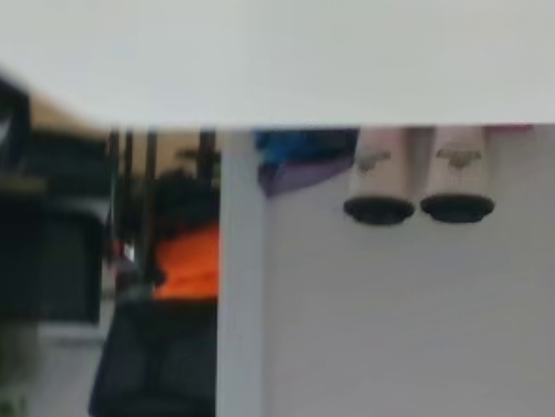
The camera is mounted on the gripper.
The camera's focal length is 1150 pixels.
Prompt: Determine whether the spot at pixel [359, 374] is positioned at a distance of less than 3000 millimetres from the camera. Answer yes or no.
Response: yes

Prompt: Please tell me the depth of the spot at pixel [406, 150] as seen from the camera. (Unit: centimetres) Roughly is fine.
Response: approx. 153 centimetres

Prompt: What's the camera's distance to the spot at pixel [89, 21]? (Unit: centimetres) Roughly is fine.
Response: approx. 49 centimetres

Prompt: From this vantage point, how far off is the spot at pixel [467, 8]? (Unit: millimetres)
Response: approx. 455 millimetres

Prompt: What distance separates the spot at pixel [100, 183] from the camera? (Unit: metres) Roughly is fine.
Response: approx. 3.05 metres

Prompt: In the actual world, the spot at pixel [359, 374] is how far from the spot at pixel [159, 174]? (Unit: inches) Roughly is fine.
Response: approx. 72 inches

